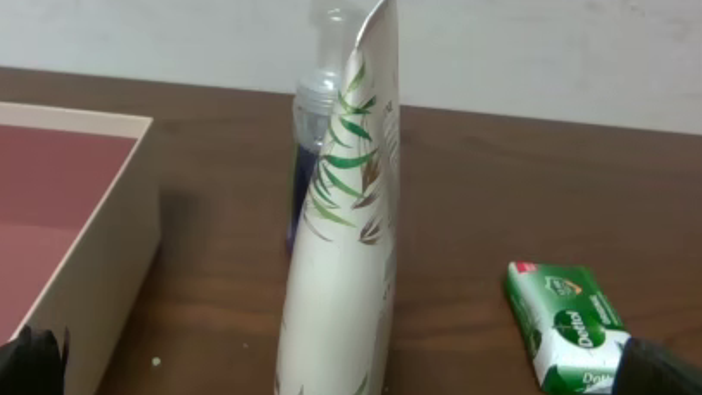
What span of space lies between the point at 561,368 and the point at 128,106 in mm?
451

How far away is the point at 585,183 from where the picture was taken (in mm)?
524

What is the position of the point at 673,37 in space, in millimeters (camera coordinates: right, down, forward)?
(339, -169, 587)

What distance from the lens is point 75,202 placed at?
1.182ft

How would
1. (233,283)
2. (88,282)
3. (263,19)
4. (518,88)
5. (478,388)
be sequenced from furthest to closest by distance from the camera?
(518,88), (263,19), (233,283), (478,388), (88,282)

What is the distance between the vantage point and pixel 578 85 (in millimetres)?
614

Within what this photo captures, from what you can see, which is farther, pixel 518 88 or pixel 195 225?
pixel 518 88

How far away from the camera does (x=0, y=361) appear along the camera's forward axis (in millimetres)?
79

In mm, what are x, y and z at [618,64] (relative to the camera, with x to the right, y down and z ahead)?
(288, -143, 602)

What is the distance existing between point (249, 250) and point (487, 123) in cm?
33.9

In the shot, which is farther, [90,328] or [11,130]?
[11,130]

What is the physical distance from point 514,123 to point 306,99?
366mm

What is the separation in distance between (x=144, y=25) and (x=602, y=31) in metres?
0.476

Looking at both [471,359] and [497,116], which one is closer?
[471,359]

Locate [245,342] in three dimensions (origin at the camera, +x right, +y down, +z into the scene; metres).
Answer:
(-0.060, 0.082, 0.320)

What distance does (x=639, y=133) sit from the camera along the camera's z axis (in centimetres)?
63.8

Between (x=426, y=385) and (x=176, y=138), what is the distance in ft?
1.051

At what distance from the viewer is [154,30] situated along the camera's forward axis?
0.568 metres

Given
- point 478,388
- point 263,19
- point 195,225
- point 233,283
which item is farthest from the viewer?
point 263,19

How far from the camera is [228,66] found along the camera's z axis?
592 millimetres

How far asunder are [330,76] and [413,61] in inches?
11.68

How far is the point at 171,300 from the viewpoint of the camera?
0.340m

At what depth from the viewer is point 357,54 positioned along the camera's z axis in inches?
7.02
